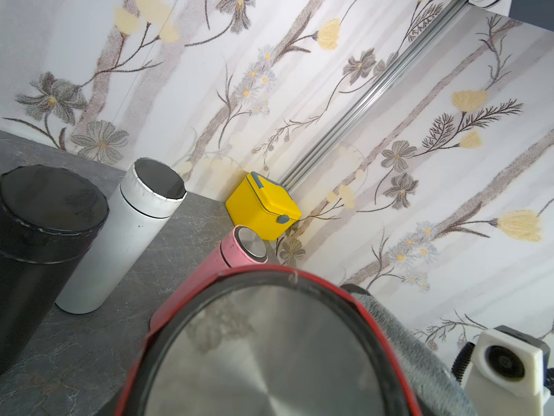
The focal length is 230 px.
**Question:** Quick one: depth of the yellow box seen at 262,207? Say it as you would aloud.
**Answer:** Twenty-eight inches

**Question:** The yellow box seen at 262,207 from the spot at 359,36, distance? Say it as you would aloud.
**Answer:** Twenty-one inches

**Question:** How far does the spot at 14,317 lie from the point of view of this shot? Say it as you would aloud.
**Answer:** Seven inches

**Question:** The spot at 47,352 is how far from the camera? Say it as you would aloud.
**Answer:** Ten inches

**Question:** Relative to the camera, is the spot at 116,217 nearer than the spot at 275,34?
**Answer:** Yep

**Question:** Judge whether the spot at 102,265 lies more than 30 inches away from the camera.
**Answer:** Nope

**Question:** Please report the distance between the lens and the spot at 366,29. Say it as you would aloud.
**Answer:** Twenty-six inches

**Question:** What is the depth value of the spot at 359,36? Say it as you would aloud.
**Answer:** Twenty-six inches

